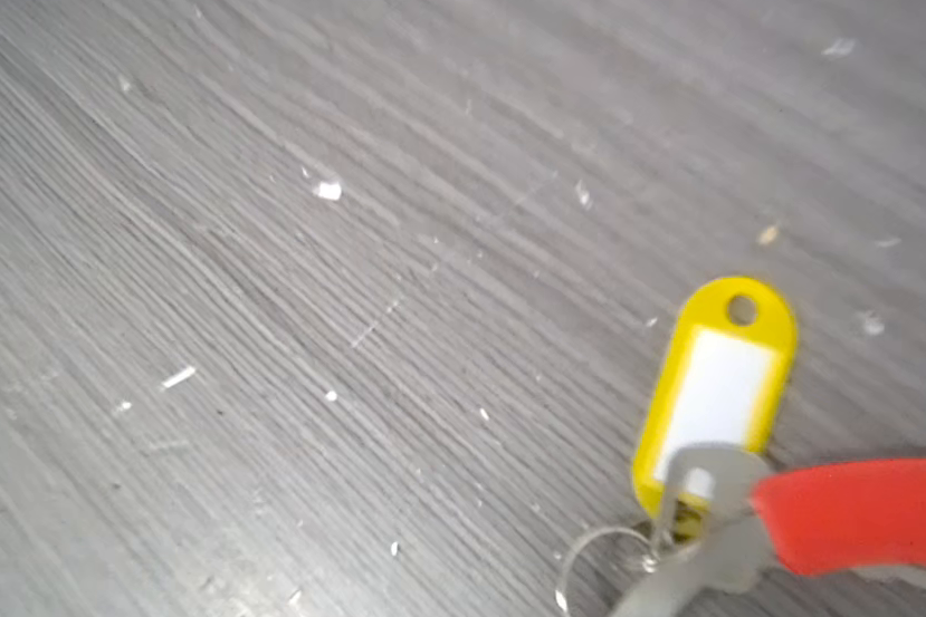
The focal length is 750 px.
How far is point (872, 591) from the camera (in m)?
0.137
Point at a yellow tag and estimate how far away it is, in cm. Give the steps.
Pixel: (732, 341)
Edge pixels: (656, 383), (773, 419)
Span in the image = sqrt((773 - 656)^2 + (419 - 383)^2) = 122 px
Real span ≈ 2.3 cm
Depth = focal length * real span / span in the image = 750 * 2.3 / 122 = 14.1 cm
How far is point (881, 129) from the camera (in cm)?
14.8
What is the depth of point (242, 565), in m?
0.174
